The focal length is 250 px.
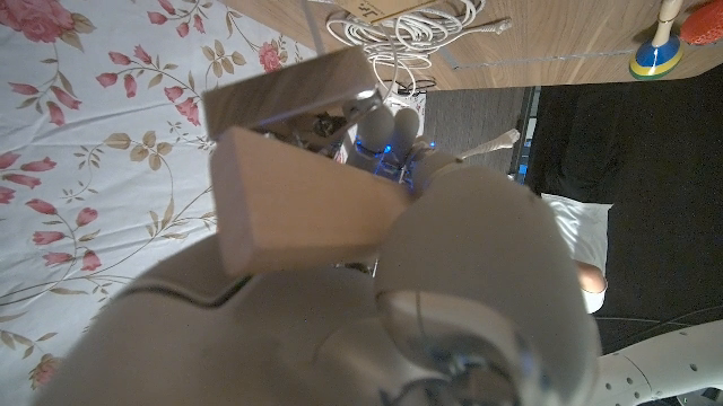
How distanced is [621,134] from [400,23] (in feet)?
4.625

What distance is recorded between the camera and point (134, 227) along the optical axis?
0.364 metres

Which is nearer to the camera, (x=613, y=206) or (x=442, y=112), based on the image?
(x=613, y=206)

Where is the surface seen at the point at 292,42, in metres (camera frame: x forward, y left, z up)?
(0.522, 0.154, 0.326)

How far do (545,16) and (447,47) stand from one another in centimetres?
17.2

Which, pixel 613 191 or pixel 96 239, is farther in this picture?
pixel 613 191

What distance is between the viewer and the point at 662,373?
0.364 m

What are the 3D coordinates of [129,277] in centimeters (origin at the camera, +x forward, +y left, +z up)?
(36.8, 34.7, -9.0)

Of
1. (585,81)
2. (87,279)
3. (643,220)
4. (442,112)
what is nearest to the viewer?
(87,279)

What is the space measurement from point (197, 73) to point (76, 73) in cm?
13.3

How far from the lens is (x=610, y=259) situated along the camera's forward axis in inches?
50.26

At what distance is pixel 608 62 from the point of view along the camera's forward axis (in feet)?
1.663

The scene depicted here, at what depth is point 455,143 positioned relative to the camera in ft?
6.340

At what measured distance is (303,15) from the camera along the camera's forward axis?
1.372ft

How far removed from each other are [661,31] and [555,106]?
4.414 feet

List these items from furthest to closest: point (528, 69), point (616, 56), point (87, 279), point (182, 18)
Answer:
point (528, 69), point (616, 56), point (182, 18), point (87, 279)

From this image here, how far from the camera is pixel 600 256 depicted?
4.080 ft

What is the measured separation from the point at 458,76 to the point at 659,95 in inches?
46.31

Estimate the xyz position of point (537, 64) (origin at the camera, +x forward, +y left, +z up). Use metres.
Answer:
(0.549, -0.374, 0.298)

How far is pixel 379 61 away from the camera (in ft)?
1.874

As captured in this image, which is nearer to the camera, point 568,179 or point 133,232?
point 133,232

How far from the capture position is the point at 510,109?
1.724 meters
